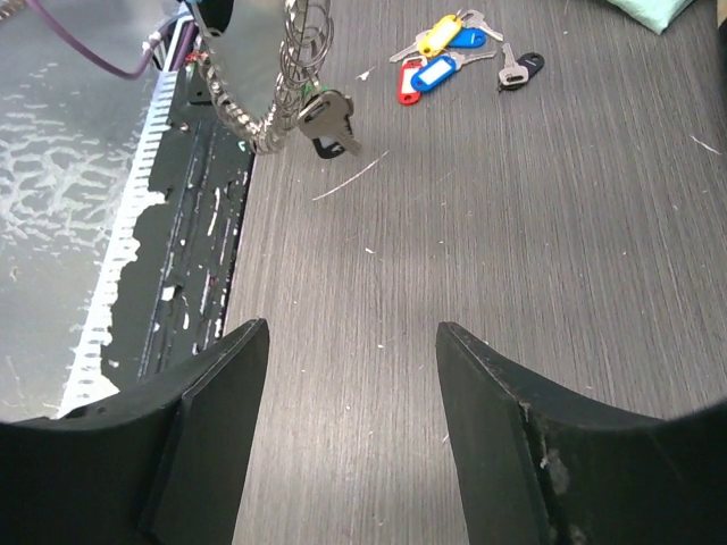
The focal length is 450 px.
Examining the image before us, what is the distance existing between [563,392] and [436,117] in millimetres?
355

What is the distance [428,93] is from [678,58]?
21.0cm

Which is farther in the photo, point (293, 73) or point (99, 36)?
point (99, 36)

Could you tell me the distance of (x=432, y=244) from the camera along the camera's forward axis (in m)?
0.353

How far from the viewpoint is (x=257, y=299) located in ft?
1.194

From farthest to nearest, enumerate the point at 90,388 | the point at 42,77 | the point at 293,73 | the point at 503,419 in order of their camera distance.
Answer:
the point at 42,77 > the point at 90,388 > the point at 293,73 > the point at 503,419

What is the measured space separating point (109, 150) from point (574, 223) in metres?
0.448

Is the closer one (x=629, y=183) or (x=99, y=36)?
(x=629, y=183)

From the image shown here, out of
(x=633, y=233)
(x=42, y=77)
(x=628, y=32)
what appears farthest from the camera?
(x=42, y=77)

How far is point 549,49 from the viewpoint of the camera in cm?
40.4

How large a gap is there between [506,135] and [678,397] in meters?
0.233

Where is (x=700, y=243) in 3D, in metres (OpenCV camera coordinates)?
(0.244, -0.024, 0.314)

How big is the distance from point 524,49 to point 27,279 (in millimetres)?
510

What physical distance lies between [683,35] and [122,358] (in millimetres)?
549

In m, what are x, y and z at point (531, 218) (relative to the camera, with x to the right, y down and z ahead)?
(0.135, -0.046, 0.346)

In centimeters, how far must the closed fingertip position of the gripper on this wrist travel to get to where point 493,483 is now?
7.1

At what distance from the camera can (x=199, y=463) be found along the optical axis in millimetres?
87

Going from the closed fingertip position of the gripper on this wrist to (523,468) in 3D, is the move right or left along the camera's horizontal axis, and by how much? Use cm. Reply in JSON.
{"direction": "right", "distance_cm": 3.0}

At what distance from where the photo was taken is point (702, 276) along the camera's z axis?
1.002ft

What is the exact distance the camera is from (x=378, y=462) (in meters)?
0.300

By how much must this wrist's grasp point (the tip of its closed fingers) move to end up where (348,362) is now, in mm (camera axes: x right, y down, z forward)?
(-5, 45, 181)

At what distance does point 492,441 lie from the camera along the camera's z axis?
0.296 ft

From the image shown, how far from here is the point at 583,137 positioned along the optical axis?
0.364 m

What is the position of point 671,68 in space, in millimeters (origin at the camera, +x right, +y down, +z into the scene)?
(265, -176, 372)

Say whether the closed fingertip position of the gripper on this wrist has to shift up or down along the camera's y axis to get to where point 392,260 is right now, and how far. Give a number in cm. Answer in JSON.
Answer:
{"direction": "up", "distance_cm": 3.1}

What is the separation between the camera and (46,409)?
1.180 ft

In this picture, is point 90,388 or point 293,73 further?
point 90,388
